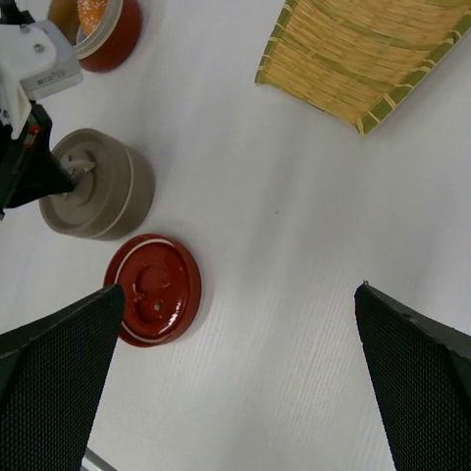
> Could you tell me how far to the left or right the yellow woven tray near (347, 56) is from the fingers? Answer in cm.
Right 9.5 cm
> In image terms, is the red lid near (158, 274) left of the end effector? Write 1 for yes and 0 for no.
1
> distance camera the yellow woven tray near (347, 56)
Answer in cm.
Approximately 34.1 cm
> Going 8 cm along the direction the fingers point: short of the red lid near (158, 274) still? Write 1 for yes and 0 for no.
1
